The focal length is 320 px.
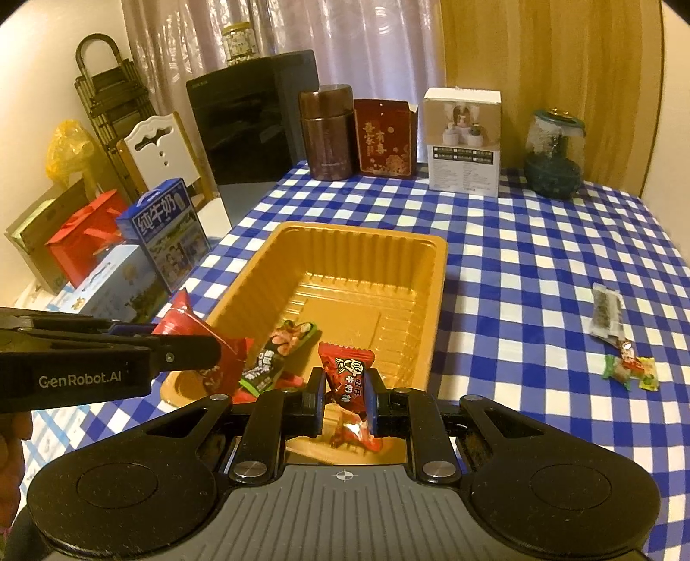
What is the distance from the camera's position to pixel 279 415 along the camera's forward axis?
0.08 metres

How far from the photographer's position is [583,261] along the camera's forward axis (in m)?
0.38

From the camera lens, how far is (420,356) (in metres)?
0.25

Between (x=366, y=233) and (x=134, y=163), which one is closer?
(x=366, y=233)

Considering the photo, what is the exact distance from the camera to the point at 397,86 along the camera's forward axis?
4.065ft

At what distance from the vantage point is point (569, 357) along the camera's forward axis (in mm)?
283

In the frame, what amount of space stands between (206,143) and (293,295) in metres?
0.77

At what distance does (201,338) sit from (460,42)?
26.27 inches

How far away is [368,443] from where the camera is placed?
24.3cm

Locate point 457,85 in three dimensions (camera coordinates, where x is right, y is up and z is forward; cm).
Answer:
(23.0, 43.1, 51.6)

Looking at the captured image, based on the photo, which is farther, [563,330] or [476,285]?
[476,285]

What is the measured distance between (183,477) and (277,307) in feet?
1.12

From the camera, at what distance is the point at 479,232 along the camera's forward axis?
18.10 inches

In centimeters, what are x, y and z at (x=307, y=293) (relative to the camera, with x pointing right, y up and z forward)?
(-4.6, 0.7, 40.7)

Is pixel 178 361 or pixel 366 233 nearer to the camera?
pixel 178 361

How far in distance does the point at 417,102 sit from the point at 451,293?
1268 millimetres

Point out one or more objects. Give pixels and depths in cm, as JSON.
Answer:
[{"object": "red gift bag", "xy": [82, 237], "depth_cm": 81.7}, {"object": "blue milk carton", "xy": [166, 231], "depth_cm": 82.1}, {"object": "red wrapped candy", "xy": [347, 380], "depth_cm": 14.1}, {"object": "grey packet", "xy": [606, 315], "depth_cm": 28.5}]

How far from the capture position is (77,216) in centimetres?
85.5
